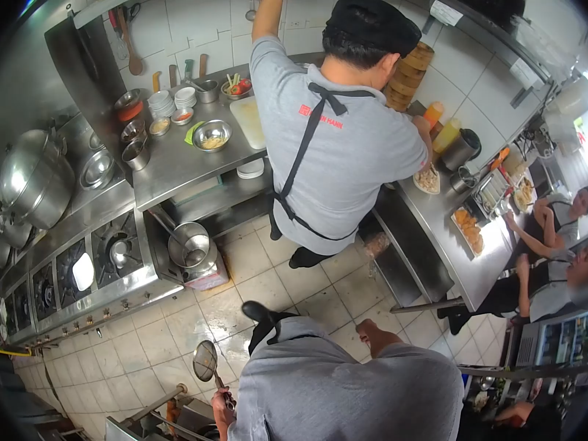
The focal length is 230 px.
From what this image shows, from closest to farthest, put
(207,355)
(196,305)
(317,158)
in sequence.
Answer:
(317,158) < (207,355) < (196,305)

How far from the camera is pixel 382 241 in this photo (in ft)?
4.734

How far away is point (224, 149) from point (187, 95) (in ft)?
1.280

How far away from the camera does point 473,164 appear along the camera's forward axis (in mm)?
877

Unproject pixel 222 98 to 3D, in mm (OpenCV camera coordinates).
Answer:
(-383, -647, 1036)

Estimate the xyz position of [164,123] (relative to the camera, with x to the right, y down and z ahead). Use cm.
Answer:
(-65.0, -48.0, 91.8)

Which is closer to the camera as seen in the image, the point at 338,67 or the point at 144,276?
the point at 338,67

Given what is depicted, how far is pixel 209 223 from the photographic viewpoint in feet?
4.880

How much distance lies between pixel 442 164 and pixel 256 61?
39.33 inches

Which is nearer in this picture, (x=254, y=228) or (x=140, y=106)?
(x=140, y=106)

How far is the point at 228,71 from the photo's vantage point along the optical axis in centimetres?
100.2

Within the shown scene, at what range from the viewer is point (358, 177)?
485 millimetres

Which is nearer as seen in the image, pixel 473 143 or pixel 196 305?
pixel 473 143

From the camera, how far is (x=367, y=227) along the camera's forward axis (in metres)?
1.467

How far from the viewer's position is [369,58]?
1.099 feet

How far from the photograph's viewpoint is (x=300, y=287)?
152.4 centimetres

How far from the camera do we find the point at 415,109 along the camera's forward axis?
3.590 ft

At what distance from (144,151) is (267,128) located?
0.687m

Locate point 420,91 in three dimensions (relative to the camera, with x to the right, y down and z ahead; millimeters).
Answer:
(685, -703, 944)

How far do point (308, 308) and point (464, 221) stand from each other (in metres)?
1.126

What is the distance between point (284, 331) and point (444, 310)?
1606 mm

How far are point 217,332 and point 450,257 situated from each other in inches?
56.86

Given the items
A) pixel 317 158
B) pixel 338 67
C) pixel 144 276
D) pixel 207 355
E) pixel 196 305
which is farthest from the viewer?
pixel 196 305
